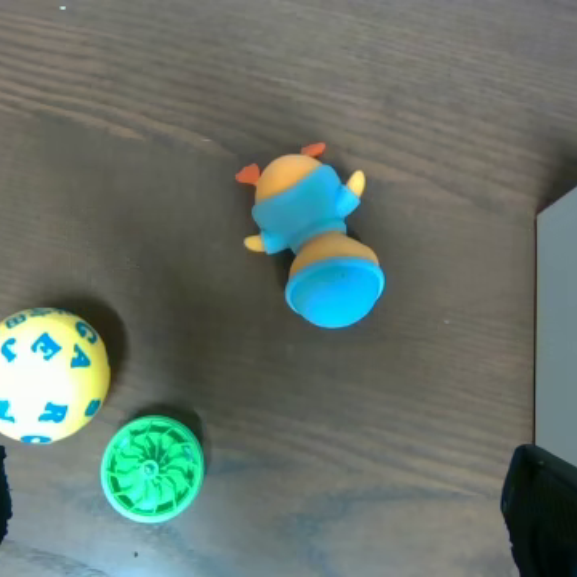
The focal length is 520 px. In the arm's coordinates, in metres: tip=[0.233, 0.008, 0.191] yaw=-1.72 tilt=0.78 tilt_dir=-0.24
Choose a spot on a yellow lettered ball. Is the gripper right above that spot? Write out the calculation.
Yellow lettered ball: at (40, 366)
Going straight down, the gripper lands at: (216, 465)
Error right in the picture: about -0.082 m
Error up in the picture: about 0.042 m
Picture right, in the arm's axes = (cos(yaw), sin(yaw)) = (cos(-1.72), sin(-1.72)) = (-0.149, -0.989)
Picture up, in the arm's axes = (-sin(yaw), cos(yaw)) = (0.989, -0.149)
Move = error right * picture right + error up * picture up = -0.082 * (-0.149, -0.989) + 0.042 * (0.989, -0.149) = (0.054, 0.075) m
Target = tip + move = (0.233, 0.008) + (0.054, 0.075) = (0.287, 0.083) m
Distance to move = sqrt(0.054^2 + 0.075^2) = 0.092 m
Lined up (within 0.02 m)? 0.092 >= 0.02, so no
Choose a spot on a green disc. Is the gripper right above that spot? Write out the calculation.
Green disc: at (151, 472)
Going straight down, the gripper lands at: (216, 465)
Error right in the picture: about -0.033 m
Error up in the picture: about -0.003 m
Picture right, in the arm's axes = (cos(yaw), sin(yaw)) = (cos(-1.72), sin(-1.72)) = (-0.149, -0.989)
Picture up, in the arm's axes = (-sin(yaw), cos(yaw)) = (0.989, -0.149)
Move = error right * picture right + error up * picture up = -0.033 * (-0.149, -0.989) + (-0.003) * (0.989, -0.149) = (0.002, 0.033) m
Target = tip + move = (0.233, 0.008) + (0.002, 0.033) = (0.235, 0.041) m
Distance to move = sqrt(0.002^2 + 0.033^2) = 0.033 m
Lined up (within 0.02 m)? 0.033 >= 0.02, so no
